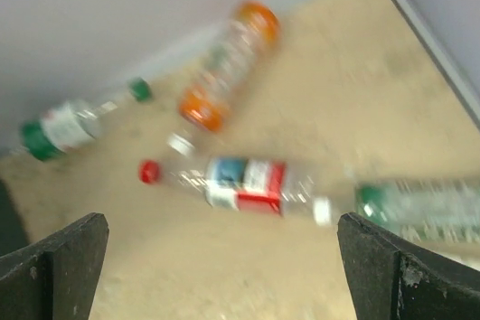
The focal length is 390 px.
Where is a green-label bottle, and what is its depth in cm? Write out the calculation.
Position in the image: (451, 211)
Opposite edges: (453, 181), (453, 241)
Size in pixels = 241 − 181 = 60 px
Actual size ≈ 6.2 cm
Distance from the camera = focal length × actual size / size in pixels = 390 × 6.2 / 60 = 40.3 cm
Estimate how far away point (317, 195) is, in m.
0.48
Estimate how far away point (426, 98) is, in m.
0.48
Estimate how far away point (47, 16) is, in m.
0.46
